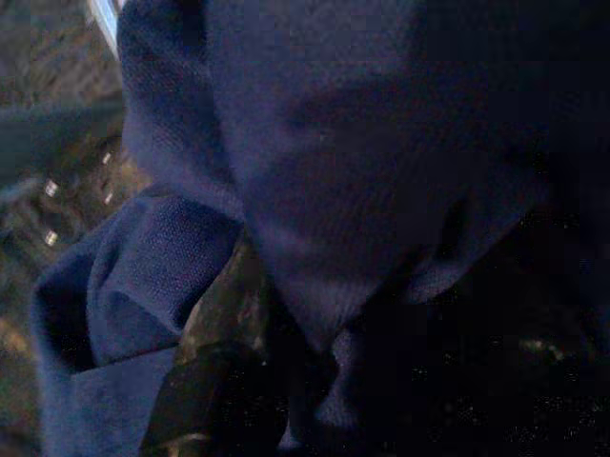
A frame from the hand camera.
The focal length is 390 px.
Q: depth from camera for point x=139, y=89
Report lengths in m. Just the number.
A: 0.069
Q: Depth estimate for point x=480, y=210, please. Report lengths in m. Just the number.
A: 0.059
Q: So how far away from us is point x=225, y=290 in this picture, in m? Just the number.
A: 0.062
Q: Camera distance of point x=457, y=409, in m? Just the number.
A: 0.063
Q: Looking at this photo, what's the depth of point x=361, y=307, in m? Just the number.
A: 0.062
